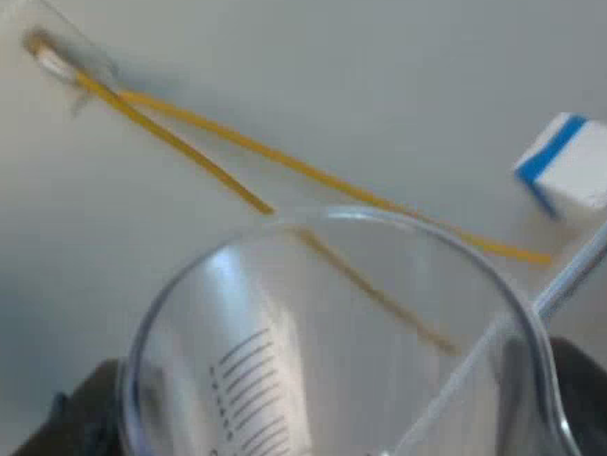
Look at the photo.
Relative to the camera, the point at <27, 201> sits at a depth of 91.6 centimetres.
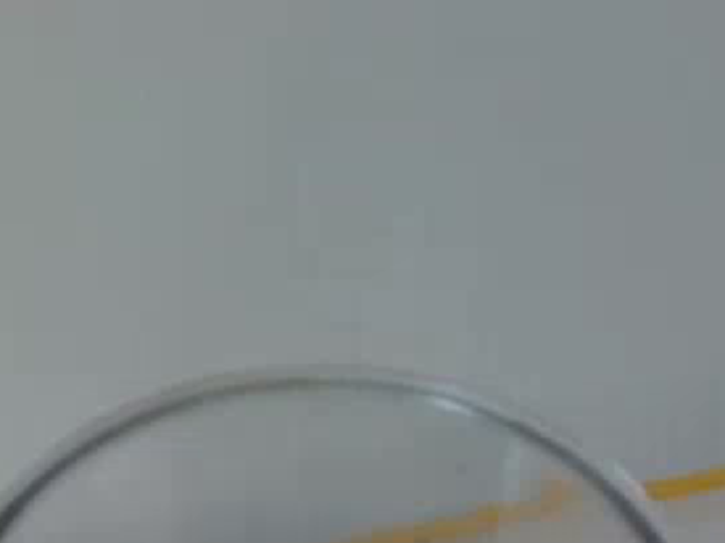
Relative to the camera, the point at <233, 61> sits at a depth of 97.7 centimetres.
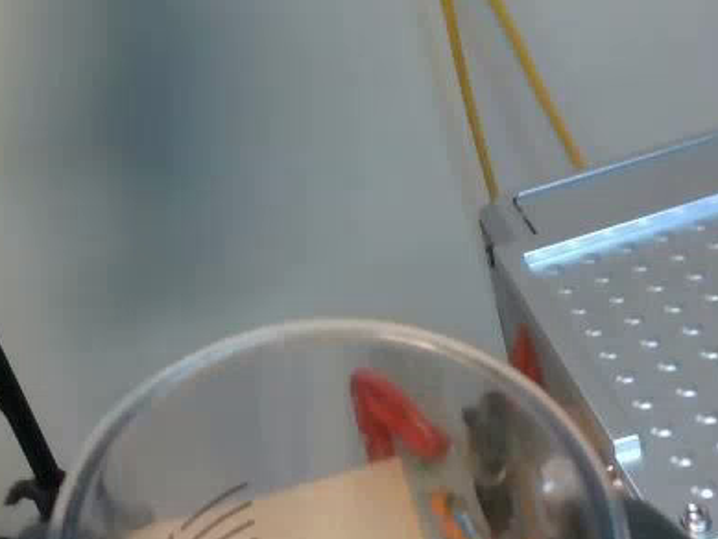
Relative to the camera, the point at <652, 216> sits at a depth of 54.6 centimetres.
